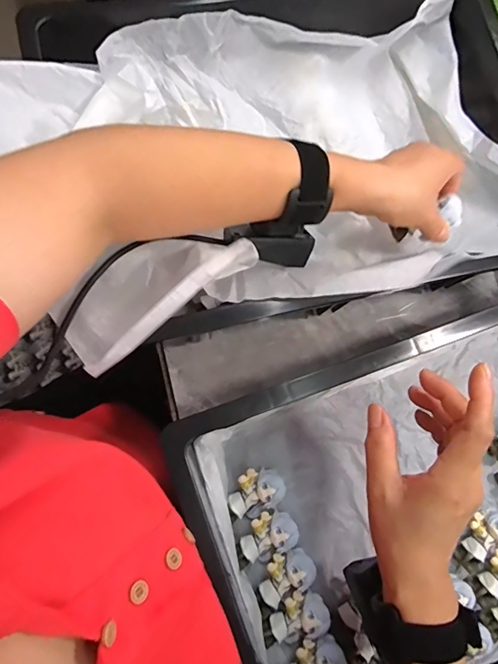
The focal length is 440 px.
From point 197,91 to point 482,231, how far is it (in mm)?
313

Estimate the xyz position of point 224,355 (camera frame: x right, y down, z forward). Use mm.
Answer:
(-24, 24, 433)

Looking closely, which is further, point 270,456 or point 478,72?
point 478,72

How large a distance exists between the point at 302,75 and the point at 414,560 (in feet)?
1.47

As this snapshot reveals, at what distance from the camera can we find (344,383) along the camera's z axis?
0.41 metres

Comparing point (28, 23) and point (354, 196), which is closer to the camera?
point (354, 196)

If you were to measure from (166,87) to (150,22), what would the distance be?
0.176 feet

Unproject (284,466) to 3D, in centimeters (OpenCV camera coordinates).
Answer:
(3.3, 12.6, 41.0)

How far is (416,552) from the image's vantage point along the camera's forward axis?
0.922 ft

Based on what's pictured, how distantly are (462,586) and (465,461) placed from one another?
204 millimetres

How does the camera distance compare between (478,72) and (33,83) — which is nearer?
(33,83)

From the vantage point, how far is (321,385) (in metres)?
0.41

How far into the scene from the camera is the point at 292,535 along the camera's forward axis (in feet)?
1.25

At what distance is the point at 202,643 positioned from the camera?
0.25 metres

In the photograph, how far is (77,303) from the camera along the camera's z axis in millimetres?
308

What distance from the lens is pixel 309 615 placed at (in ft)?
1.21

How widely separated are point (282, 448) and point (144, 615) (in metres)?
0.20

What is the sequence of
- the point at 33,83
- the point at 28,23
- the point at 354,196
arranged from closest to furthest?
the point at 354,196 → the point at 33,83 → the point at 28,23

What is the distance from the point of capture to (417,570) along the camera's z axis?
282 millimetres

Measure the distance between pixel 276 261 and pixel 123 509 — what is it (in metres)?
0.21

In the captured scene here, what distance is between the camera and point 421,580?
0.28 meters

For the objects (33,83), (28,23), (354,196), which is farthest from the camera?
(28,23)

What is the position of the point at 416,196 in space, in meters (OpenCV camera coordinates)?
(0.124, -0.101, 0.323)
